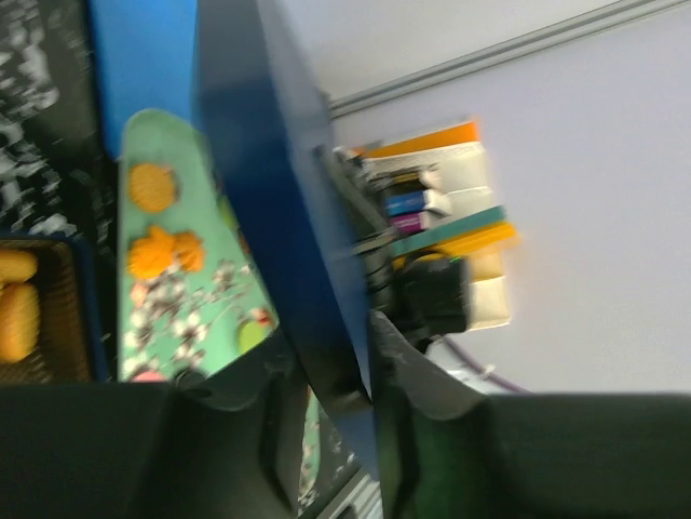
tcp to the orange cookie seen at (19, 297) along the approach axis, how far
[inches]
approx. 2.8 inches
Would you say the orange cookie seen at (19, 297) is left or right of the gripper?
left
